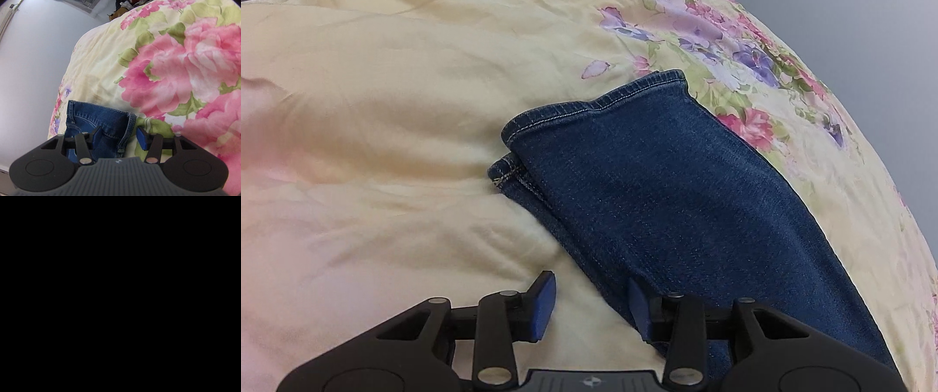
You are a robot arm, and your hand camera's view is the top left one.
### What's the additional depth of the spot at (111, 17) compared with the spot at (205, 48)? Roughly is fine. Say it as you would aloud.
One hundred thirty-five centimetres.

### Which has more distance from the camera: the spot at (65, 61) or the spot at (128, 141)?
The spot at (65, 61).

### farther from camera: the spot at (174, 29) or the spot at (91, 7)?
The spot at (91, 7).

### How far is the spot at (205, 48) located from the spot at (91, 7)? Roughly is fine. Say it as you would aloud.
Two hundred nine centimetres.

